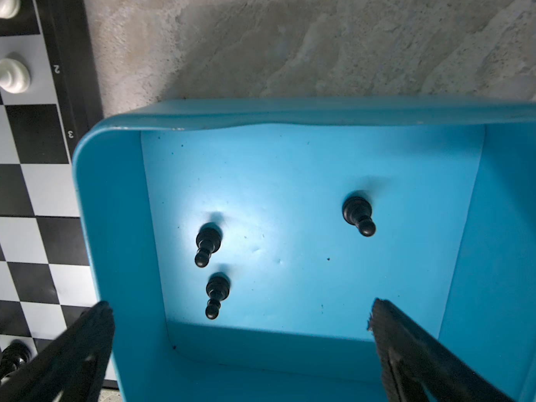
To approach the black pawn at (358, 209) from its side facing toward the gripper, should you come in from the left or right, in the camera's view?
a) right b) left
b

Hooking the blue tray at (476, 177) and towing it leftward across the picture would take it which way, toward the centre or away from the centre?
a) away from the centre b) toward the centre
b

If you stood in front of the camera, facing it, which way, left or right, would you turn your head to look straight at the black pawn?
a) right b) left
b

